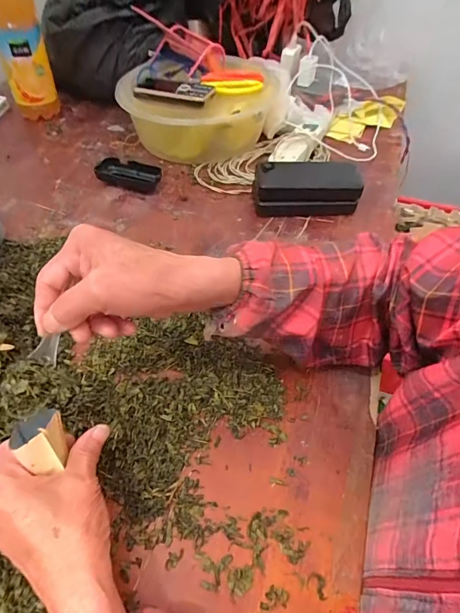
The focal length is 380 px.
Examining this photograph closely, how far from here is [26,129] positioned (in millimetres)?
756

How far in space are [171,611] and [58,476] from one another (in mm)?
140

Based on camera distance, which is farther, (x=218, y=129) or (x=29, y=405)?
(x=218, y=129)

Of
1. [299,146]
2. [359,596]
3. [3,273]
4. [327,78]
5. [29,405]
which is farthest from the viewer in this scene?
[327,78]

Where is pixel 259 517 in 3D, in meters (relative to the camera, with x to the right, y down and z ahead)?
(0.026, 0.188, 0.327)

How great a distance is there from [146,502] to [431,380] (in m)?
0.261

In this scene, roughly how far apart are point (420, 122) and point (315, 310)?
3.334 feet

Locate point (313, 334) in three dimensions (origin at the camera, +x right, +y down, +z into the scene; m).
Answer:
(0.072, 0.027, 0.346)

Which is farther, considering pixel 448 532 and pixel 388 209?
pixel 388 209

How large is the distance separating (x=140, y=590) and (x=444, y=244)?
376mm

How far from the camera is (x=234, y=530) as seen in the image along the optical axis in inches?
12.55

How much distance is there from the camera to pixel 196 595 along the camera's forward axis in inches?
11.19

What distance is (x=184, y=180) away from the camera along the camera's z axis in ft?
2.211

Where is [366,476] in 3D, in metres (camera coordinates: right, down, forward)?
(0.128, 0.162, 0.360)

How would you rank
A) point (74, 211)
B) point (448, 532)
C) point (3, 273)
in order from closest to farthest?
point (448, 532) → point (3, 273) → point (74, 211)

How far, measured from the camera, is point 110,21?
28.80 inches

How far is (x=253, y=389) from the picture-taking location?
40.8 cm

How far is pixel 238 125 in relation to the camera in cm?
66.6

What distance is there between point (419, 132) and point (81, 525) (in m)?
1.250

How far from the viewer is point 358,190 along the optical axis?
60.4cm

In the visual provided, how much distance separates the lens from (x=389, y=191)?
0.670 meters

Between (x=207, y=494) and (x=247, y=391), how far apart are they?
113mm

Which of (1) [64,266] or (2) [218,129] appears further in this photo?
(2) [218,129]
